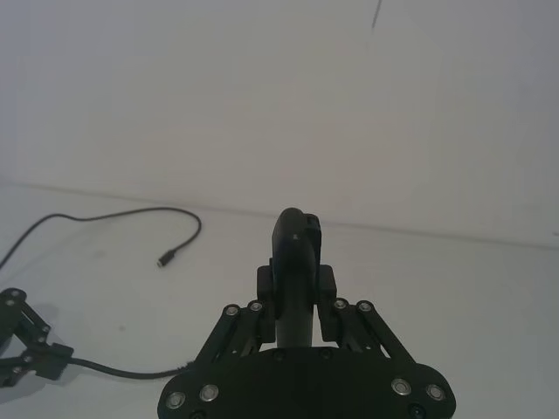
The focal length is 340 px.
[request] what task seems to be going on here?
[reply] holding a dark, rounded object
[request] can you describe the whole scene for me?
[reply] a black gripper reaches in from the bottom, with its fingers together around a dark, rounded object. behind it is a plain pale surface meeting a pale wall. on the left there's a loose black cable with a connector on its end, plus part of another black mechanical device with a cable running from it.
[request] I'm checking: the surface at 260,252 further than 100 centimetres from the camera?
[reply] No.
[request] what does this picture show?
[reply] a black robot gripper with a dark rounded object between its fingers, over a pale surface with black cables on the left.
